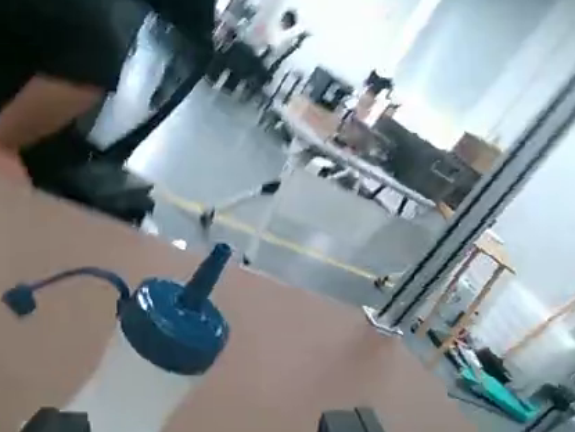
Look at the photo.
| the bottle at (126, 403) camera range (meters) | 0.25 |
| distance from camera to the point at (369, 82) (meters) | 4.94 |
| farther object (the point at (498, 28) | the point at (478, 366)) | point at (498, 28) |
| the point at (182, 395) → the bottle at (126, 403) length (meters) | 0.03 |
| the point at (146, 153) distance to camera (meters) | 3.21 |
| greater camera distance (the point at (251, 3), the point at (229, 410)) | point at (251, 3) |
